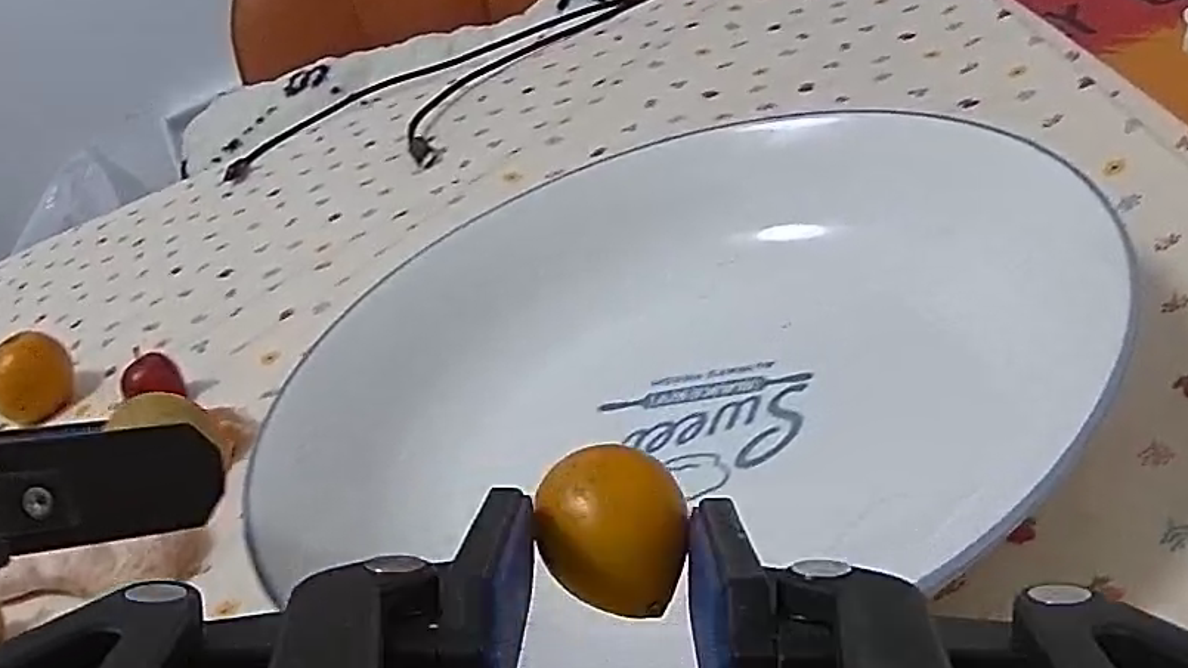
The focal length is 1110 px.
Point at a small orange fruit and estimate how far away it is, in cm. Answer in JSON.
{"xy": [606, 507], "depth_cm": 14.2}
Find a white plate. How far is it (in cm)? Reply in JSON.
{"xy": [862, 327], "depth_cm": 27.6}
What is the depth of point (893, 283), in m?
0.281
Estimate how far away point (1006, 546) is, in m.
0.207
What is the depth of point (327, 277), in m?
0.430
